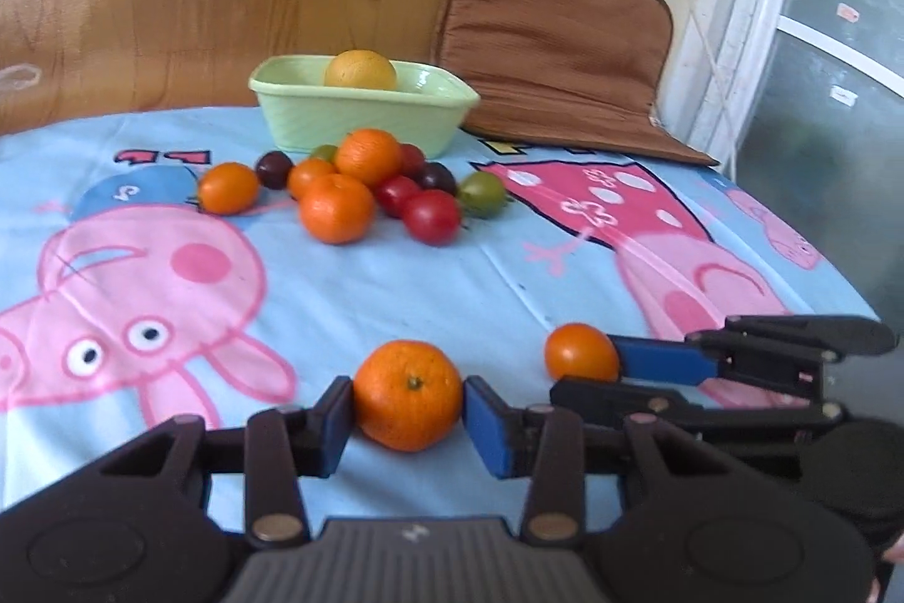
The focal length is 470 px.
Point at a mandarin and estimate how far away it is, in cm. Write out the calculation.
Pixel: (409, 392)
Edge pixels: (408, 340), (408, 453)
Size in pixels = 453 - 340 = 113 px
Physical size: about 3.5 cm
Distance = focal length * physical size / size in pixels = 470 * 3.5 / 113 = 14.6 cm
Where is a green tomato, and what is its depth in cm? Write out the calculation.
Pixel: (481, 192)
Edge pixels: (469, 174), (493, 217)
Size in pixels = sqrt((493 - 469)^2 + (217 - 174)^2) = 49 px
Physical size: about 3.0 cm
Distance = focal length * physical size / size in pixels = 470 * 3.0 / 49 = 28.8 cm
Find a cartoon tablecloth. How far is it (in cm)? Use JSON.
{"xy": [341, 301], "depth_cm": 20.5}
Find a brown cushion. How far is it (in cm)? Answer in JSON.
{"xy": [559, 49], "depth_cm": 51.1}
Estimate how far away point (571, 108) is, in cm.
53.8
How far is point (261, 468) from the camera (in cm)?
7.4
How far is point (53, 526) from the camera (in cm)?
4.7
